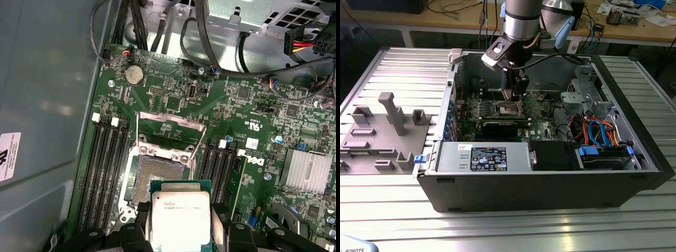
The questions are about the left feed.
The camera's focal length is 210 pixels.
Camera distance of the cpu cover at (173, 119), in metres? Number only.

0.225

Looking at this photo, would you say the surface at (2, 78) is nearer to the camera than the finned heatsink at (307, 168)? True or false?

true

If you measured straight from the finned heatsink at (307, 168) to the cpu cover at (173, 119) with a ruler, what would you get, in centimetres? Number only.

15.4

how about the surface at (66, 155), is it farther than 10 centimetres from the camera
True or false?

true

